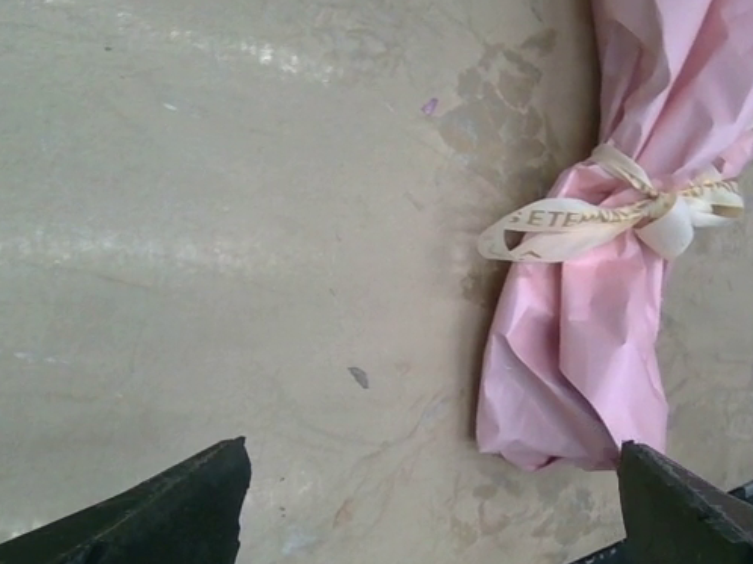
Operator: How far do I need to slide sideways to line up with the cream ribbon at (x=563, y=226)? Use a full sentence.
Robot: Centering the tool tip on the cream ribbon at (x=563, y=226) calls for a sideways translation of 2.2 inches right.
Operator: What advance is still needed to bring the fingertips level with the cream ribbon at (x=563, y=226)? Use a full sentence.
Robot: The axial distance from the jaws to the cream ribbon at (x=563, y=226) is 7.3 inches.
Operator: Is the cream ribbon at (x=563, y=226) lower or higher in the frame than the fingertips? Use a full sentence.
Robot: The cream ribbon at (x=563, y=226) is higher in the frame.
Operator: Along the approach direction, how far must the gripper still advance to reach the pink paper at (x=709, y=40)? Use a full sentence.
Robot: In the gripper's forward direction, the gap from the tips to the pink paper at (x=709, y=40) measures 10.8 inches.
